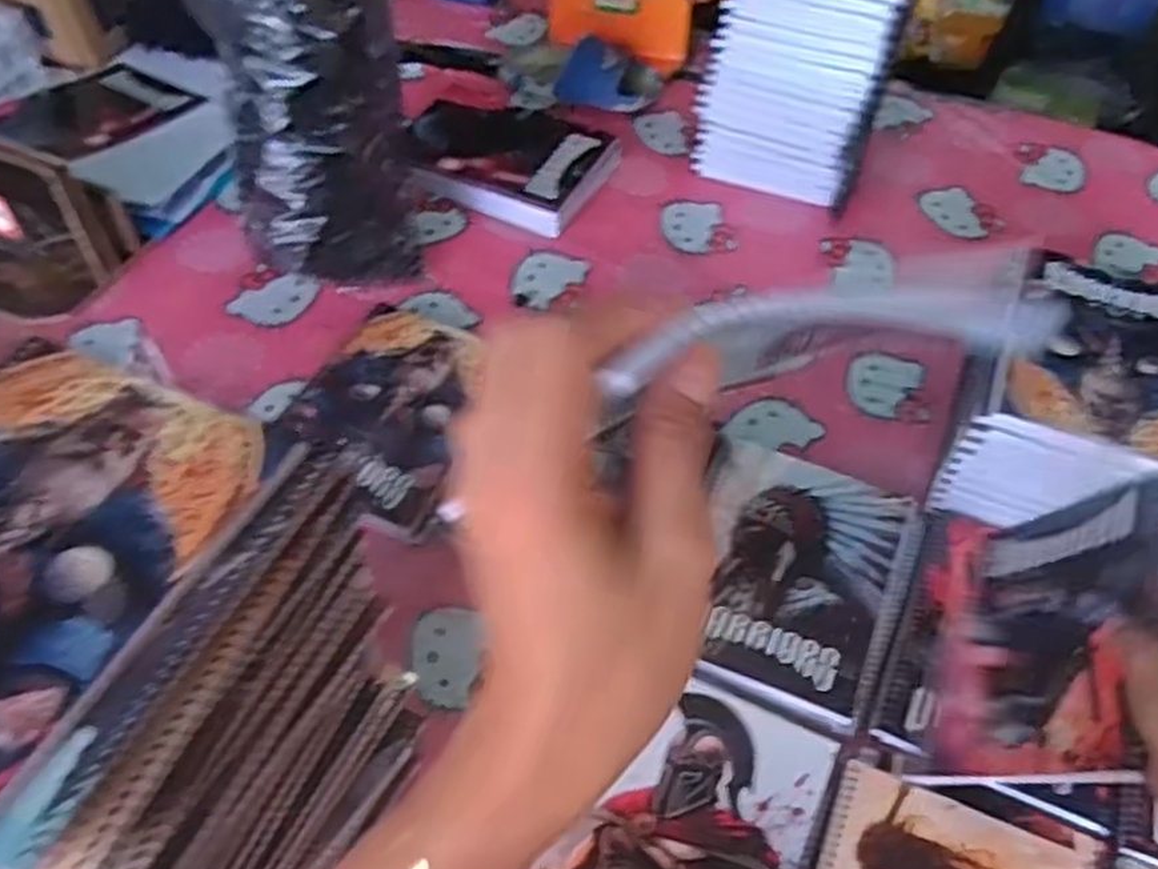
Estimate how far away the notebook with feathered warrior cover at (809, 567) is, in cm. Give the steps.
Edge pixels: (852, 477), (777, 702)
Actual size ≈ 17.1 cm
Size in the image = sqrt((852 - 777)^2 + (702 - 477)^2) = 237 px
Focal length ≈ 930 px
Distance = focal length * actual size / size in the image = 930 * 17.1 / 237 = 67.1 cm
